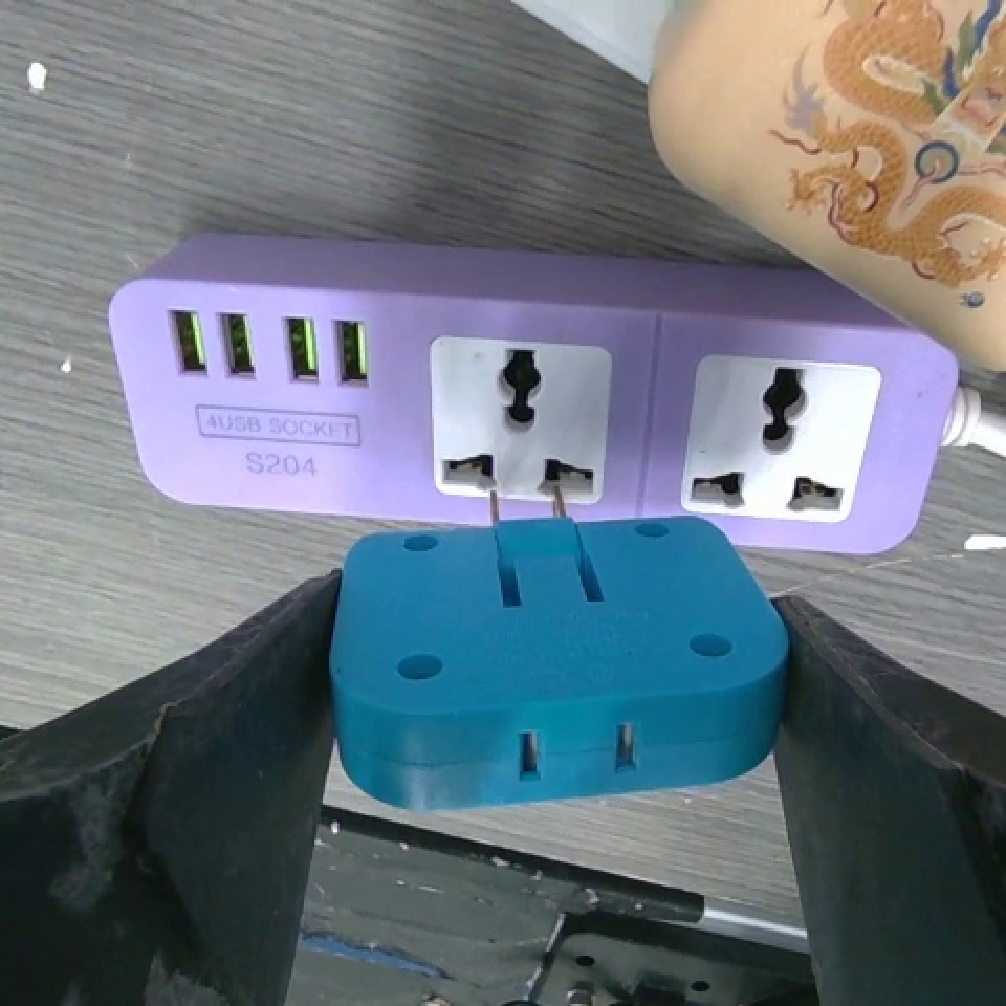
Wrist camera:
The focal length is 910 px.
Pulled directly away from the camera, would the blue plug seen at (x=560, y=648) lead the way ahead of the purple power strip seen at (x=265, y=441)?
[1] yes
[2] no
[2]

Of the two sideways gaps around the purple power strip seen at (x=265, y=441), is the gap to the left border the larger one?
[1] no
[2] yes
[1]

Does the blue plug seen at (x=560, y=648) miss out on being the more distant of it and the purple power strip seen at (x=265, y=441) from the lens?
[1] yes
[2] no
[1]

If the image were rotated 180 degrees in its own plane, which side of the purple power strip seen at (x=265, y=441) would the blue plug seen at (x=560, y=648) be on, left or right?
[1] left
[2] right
[1]

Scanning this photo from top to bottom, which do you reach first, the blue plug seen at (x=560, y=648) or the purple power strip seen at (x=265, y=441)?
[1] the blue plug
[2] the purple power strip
[2]

